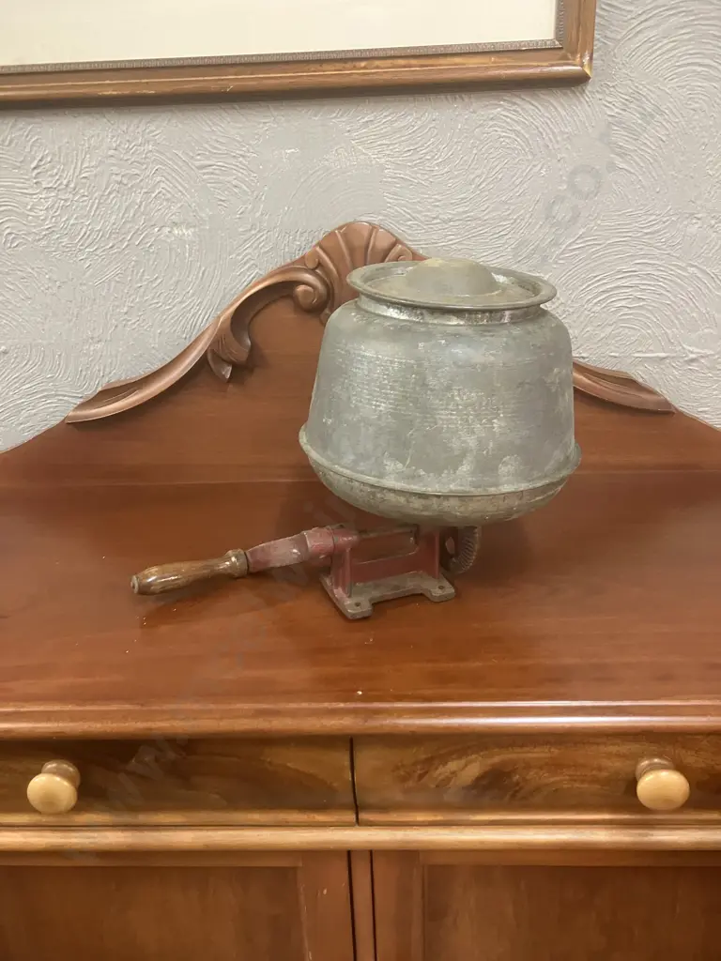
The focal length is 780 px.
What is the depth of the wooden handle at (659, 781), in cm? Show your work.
Edge pixels: (635, 785), (689, 785)
Actual size ≈ 5.0 cm
Size in the image = 689 − 635 = 54 px
Distance = focal length × actual size / size in the image = 780 × 5.0 / 54 = 72.2 cm
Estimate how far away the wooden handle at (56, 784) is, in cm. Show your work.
Edge pixels: (54, 760), (54, 815)
Actual size ≈ 5.3 cm
Size in the image = 815 − 760 = 55 px
Distance = focal length × actual size / size in the image = 780 × 5.3 / 55 = 75.2 cm
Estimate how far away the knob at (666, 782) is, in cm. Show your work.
Edge pixels: (635, 787), (690, 787)
Actual size ≈ 5.1 cm
Size in the image = 690 − 635 = 55 px
Distance = focal length × actual size / size in the image = 780 × 5.1 / 55 = 72.3 cm
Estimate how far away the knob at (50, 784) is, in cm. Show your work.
Edge pixels: (53, 760), (53, 815)
Actual size ≈ 5.3 cm
Size in the image = 815 − 760 = 55 px
Distance = focal length × actual size / size in the image = 780 × 5.3 / 55 = 75.2 cm
